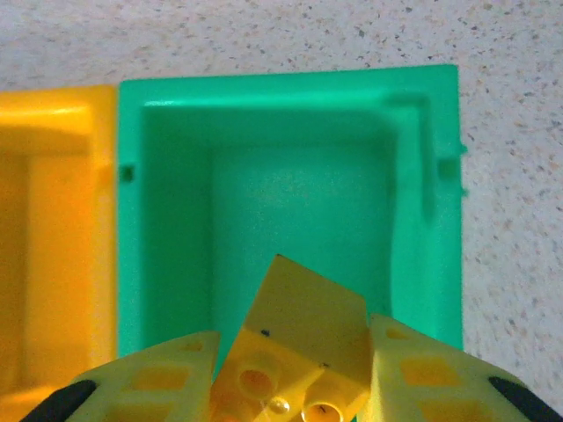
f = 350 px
Q1. distance from camera to the yellow bin at (54, 220), in meters?
A1. 0.211

Q2. distance from camera to the yellow brick at (303, 343), in meters?
A2. 0.078

Q3. distance from camera to the point at (323, 409), in meters?
A3. 0.078

Q4. distance from camera to the point at (272, 312), in meters?
A4. 0.083

Q5. distance from camera to the green bin at (132, 220), in meters?
A5. 0.125

Q6. distance from camera to the point at (391, 364), in meters?
A6. 0.068

Q7. Estimate the distance between the camera and the point at (530, 92). Use meters.
A7. 0.181

